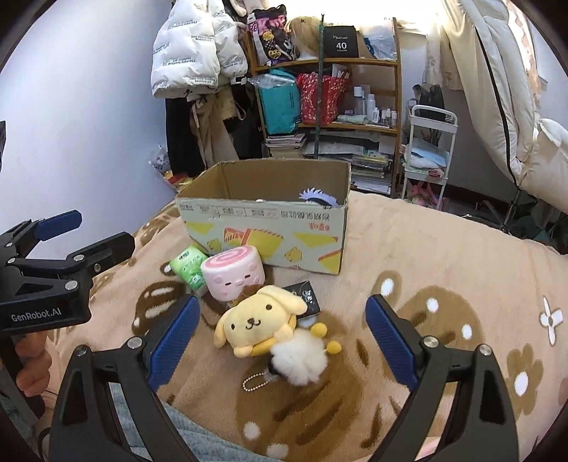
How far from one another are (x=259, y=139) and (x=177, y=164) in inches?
18.63

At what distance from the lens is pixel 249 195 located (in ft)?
1.369

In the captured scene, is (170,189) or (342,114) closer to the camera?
(342,114)

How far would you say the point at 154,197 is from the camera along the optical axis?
1173mm

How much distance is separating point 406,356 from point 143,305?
1.191 ft

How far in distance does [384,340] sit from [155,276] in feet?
1.215

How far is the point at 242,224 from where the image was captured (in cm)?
28.0

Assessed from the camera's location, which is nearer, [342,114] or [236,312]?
[236,312]

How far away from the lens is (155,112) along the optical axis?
0.977 meters

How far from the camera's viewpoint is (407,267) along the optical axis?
28.8 centimetres

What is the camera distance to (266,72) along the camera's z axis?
2.748ft

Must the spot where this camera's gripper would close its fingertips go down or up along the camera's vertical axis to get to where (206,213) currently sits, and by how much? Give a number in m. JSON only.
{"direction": "up", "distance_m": 0.067}

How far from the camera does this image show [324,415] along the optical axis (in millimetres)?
170

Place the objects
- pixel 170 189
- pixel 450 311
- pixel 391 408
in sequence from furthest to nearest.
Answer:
pixel 170 189 → pixel 450 311 → pixel 391 408

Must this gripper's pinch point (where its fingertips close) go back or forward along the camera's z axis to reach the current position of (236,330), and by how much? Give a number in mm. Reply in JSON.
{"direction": "forward", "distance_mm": 82}

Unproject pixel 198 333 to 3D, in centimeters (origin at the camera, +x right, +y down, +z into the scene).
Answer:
(-11.4, 13.1, 25.9)

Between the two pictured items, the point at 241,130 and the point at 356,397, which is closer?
the point at 356,397

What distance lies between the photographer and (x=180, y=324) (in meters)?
0.085

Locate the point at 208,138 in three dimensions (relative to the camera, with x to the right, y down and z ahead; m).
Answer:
(-0.393, -0.512, 1.030)

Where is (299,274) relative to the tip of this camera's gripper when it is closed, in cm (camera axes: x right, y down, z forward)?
(2.3, 1.8, 17.7)

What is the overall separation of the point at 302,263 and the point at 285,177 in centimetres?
15.9

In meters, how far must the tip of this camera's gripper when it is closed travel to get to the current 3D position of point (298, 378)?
0.113

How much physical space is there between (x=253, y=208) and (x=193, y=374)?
220 mm

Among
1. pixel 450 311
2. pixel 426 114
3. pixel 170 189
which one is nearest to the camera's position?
pixel 450 311

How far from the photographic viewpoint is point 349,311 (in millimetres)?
256

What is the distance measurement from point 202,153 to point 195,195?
0.874 meters

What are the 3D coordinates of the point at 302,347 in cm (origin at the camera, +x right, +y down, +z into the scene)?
(1.9, 10.9, 19.4)
